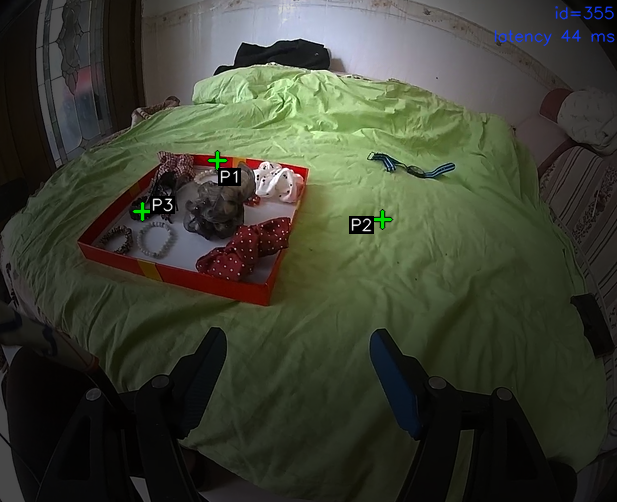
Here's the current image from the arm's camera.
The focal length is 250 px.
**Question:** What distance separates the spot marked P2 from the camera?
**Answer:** 37 cm

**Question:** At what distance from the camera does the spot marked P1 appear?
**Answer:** 41 cm

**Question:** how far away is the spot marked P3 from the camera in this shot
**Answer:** 31 cm

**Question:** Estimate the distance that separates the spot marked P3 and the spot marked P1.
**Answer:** 17 cm

